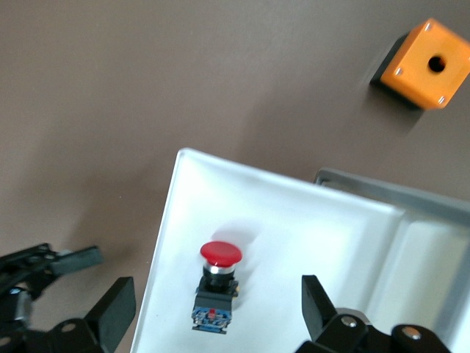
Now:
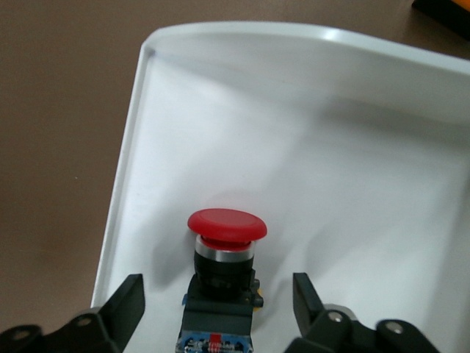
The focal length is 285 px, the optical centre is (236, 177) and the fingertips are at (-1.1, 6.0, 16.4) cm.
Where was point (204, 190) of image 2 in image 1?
[212, 228]
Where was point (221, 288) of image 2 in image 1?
[216, 286]
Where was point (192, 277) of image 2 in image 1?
[201, 278]
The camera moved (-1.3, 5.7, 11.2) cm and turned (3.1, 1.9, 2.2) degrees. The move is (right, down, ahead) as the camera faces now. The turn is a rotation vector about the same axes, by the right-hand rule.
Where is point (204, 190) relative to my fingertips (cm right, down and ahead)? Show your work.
Match in image 1: (212, 228)
Lens distortion: small
Corrected for the turn = (212, 228) rotated by (-3.1, -1.9, -2.2) degrees = (204, 245)
Parallax in y = 245 − 190 = 55 px
Pixels from centre = 245 − 177 = 68 px
Depth = (focal length × move down − pixels from centre × move ahead) ÷ parallax = (285 × 5.7 − 68 × 11.2) ÷ 55 = (1624.5 − 761.6) ÷ 55 = 862.9 ÷ 55 = 15.7 cm
Right of the camera = (x − centre x) × depth ÷ focal length = (204 − 236) × 15.7 ÷ 285 = -1.8 cm
Down from the camera = (y − centre y) × depth ÷ focal length = (190 − 177) × 15.7 ÷ 285 = 0.7 cm
Offset = (right, down, depth) − fingertips = (-1.8, 0.7, 15.7) − (-1.1, 6.0, 16.4) = (-0.7, -5.3, -0.7) cm
Between the fingers? no
